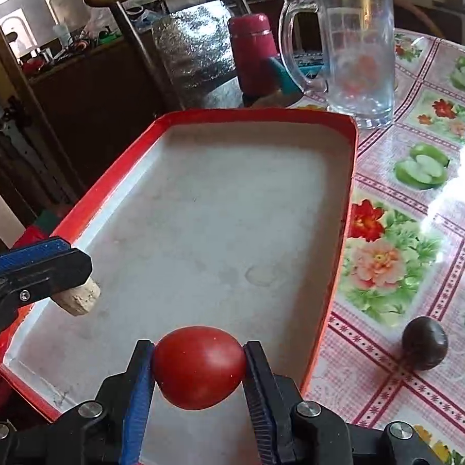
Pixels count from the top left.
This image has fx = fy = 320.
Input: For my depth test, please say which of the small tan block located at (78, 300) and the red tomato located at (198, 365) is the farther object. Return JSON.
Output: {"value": "small tan block"}
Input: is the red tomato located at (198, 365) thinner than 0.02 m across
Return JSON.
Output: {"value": false}
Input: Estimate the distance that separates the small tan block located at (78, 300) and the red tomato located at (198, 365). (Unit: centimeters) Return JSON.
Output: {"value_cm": 8.8}
